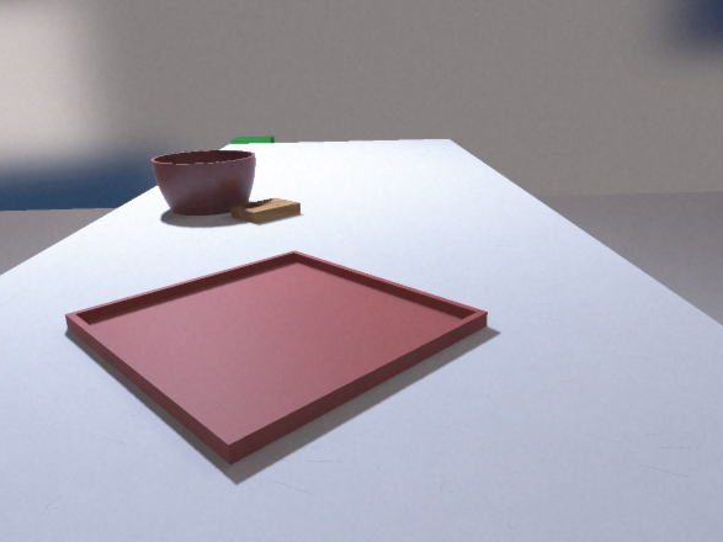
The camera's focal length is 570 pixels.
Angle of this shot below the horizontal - 19 deg
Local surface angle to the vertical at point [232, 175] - 8 deg
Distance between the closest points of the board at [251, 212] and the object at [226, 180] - 2.2 cm
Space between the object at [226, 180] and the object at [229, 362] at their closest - 27.2 cm
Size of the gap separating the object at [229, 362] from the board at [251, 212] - 19.5 cm
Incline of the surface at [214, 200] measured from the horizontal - 70 deg
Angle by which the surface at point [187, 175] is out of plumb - 6 deg
